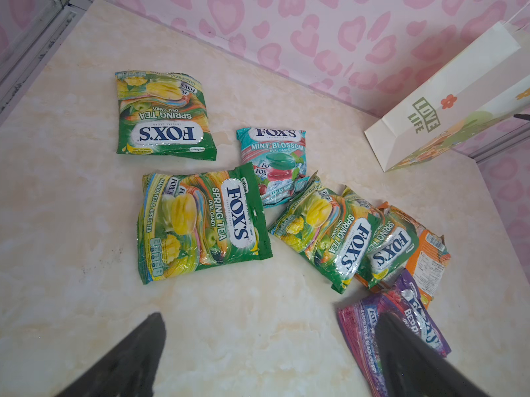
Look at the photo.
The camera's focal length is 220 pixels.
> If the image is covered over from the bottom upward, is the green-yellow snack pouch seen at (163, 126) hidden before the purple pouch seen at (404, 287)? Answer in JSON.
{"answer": "no"}
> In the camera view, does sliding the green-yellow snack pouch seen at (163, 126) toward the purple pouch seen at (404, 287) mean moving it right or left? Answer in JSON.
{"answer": "right"}
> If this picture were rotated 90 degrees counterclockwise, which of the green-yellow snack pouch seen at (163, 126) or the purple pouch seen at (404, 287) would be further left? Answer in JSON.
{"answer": "the green-yellow snack pouch"}
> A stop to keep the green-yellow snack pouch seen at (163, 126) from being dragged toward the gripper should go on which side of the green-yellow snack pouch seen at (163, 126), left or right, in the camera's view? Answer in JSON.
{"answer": "right"}
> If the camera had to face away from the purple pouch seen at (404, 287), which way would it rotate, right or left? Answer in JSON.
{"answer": "left"}
